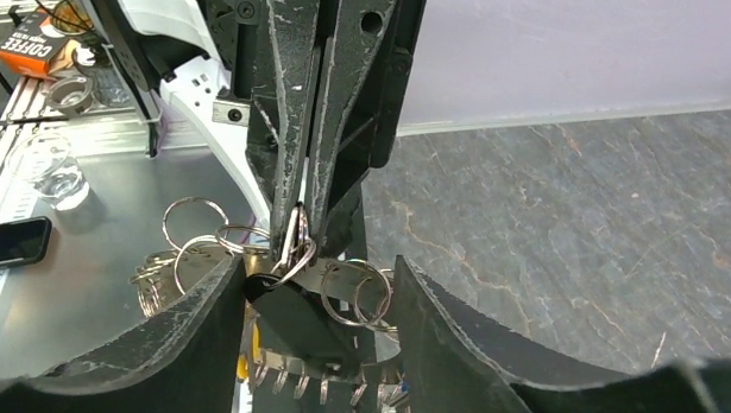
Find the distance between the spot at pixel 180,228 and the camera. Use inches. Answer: 27.8
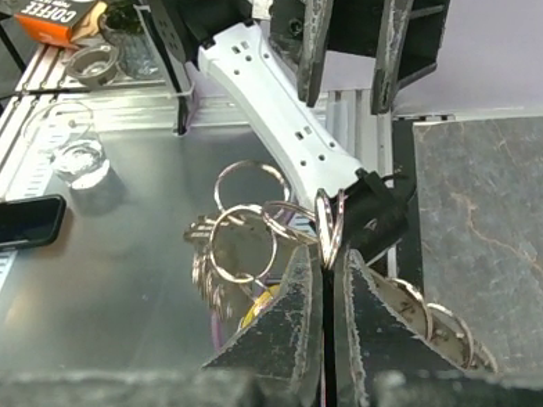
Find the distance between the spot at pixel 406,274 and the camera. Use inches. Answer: 25.8
